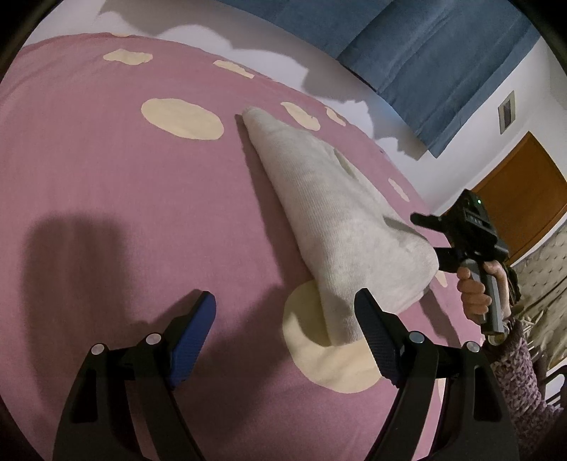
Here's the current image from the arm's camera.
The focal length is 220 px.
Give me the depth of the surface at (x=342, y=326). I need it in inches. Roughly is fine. 5 inches
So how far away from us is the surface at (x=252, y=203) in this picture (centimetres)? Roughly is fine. 17 centimetres
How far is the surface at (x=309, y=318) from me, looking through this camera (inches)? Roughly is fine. 5 inches
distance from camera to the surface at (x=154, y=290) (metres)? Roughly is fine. 0.09 metres
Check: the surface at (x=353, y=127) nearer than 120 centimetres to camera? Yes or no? yes
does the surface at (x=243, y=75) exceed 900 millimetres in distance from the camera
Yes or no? no
